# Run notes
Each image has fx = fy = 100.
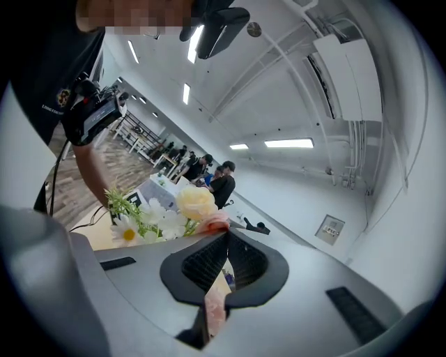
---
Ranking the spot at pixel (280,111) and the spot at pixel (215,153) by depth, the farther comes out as the spot at pixel (215,153).
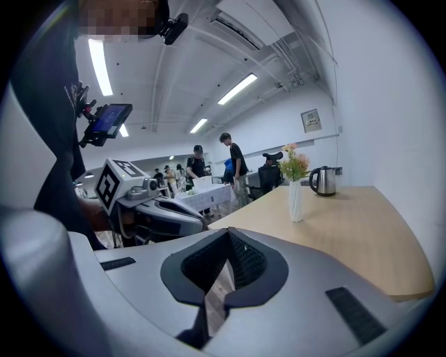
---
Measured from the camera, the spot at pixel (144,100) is 223cm away.
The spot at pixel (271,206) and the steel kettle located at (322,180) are 45cm apart.
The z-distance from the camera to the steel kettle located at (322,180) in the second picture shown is 64cm.
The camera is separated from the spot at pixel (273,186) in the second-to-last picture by 335cm.
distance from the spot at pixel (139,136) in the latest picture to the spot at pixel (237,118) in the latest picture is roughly 442cm
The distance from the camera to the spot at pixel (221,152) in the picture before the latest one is 546cm.
